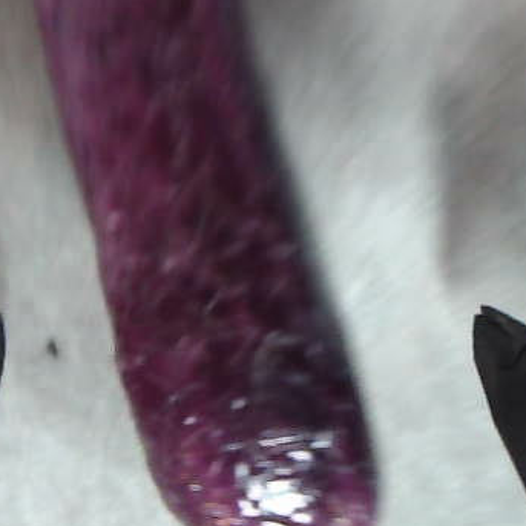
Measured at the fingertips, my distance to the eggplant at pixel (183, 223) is 39 mm.
